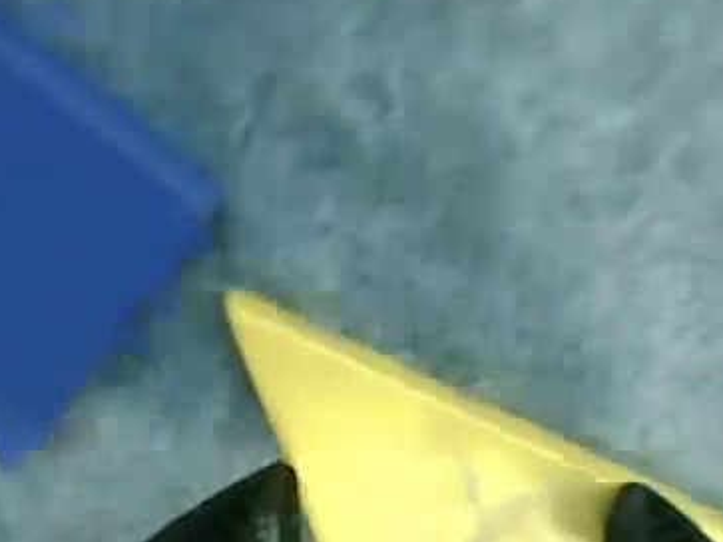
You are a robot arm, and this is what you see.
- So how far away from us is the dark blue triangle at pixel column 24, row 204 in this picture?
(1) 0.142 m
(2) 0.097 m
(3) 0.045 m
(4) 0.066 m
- (2) 0.097 m
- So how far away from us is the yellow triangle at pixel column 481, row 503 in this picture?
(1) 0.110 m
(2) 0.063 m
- (1) 0.110 m
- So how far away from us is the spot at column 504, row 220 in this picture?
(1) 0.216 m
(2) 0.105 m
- (2) 0.105 m
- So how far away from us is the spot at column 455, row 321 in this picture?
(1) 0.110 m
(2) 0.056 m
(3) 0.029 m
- (1) 0.110 m
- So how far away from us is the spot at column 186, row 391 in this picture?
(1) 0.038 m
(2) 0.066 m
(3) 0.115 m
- (3) 0.115 m
